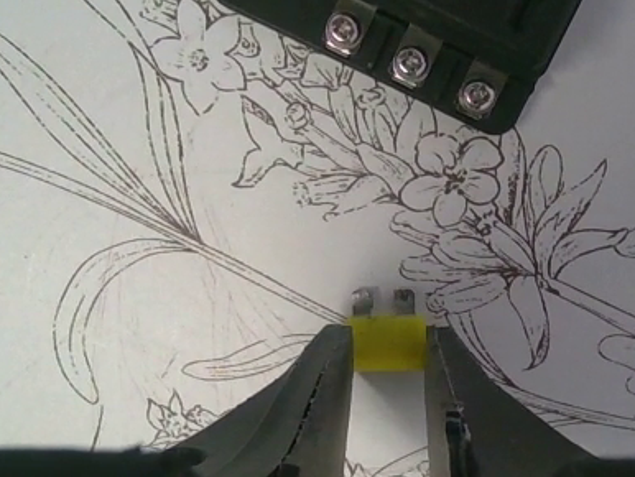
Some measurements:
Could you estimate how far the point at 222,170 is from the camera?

151 mm, roughly.

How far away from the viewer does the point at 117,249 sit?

I'd estimate 159 mm.

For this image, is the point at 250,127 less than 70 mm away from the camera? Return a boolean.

false

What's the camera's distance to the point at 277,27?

It's 138 mm away.

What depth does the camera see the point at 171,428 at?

It's about 166 mm away.

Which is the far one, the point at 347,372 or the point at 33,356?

I'd go with the point at 33,356.

